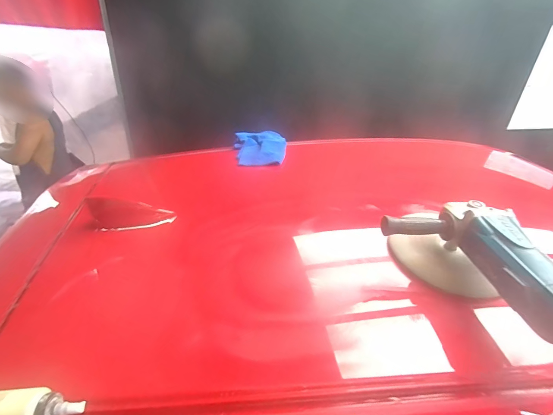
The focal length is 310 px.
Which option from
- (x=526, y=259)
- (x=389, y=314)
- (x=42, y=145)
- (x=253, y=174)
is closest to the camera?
(x=526, y=259)

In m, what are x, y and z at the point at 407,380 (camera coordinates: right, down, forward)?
(0.204, 0.269, 0.489)

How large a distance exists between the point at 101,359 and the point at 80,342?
0.166ft

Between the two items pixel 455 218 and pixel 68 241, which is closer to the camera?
pixel 455 218

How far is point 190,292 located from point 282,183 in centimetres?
43.2

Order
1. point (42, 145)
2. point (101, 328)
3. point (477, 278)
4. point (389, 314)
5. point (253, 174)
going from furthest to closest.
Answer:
point (42, 145) > point (253, 174) > point (389, 314) > point (477, 278) > point (101, 328)

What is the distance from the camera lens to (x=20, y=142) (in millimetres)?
1949

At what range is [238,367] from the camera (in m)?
0.478

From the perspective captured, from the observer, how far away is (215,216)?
73.7 centimetres

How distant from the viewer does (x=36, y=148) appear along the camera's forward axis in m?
2.074

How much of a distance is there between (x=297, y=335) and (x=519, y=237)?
377mm

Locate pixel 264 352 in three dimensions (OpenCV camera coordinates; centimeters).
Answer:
(-1.9, 22.9, 49.5)

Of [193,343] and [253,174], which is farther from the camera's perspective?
[253,174]

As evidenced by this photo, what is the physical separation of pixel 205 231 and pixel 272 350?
0.305 meters

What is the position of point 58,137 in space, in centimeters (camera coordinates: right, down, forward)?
(-146.9, -47.1, 211.1)

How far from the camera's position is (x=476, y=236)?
516 millimetres

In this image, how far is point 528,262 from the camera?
448 mm

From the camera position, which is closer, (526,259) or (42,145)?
(526,259)

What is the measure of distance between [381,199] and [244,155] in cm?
46.5

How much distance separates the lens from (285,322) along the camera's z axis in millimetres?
537

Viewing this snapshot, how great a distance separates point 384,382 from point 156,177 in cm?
71.0

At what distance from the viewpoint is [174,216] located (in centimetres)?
73.8

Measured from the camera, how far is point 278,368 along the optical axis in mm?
479
